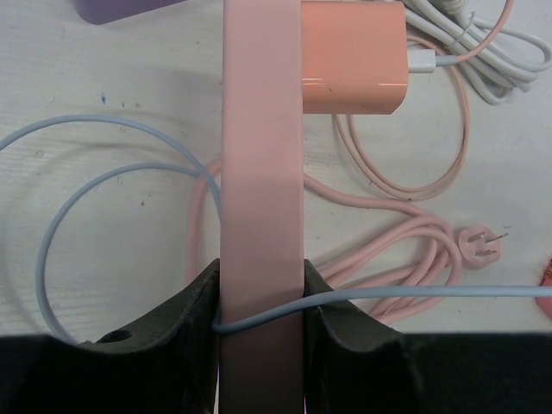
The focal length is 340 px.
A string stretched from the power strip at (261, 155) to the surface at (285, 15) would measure 4.9 centimetres.
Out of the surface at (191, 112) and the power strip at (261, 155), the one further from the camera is the surface at (191, 112).
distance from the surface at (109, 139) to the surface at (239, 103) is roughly 12.0 centimetres
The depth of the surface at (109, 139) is 19.2 centimetres.
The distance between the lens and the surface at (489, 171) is 30.4 centimetres.
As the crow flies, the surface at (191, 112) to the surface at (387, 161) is 15.1 centimetres.
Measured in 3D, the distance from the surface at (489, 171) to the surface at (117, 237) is 30.9 centimetres.
